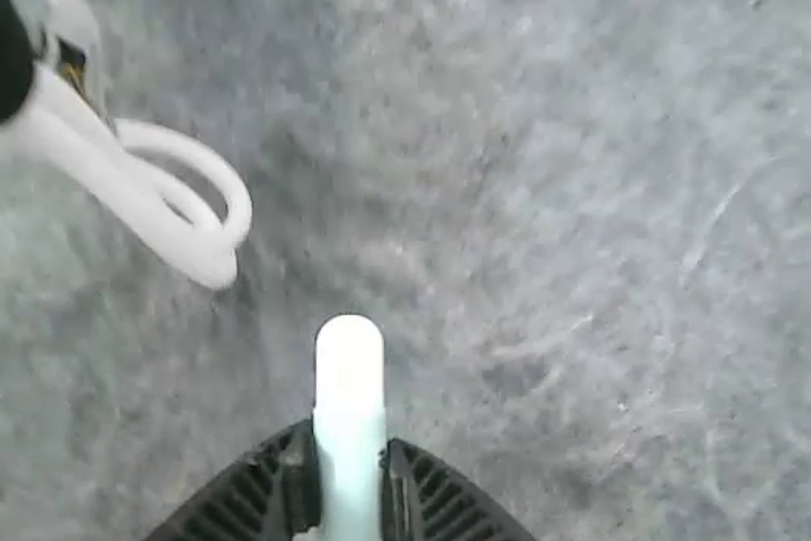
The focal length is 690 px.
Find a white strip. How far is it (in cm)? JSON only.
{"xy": [347, 371], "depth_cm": 13.3}
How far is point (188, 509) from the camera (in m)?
0.103
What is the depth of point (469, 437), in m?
0.181
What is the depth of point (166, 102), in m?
0.191
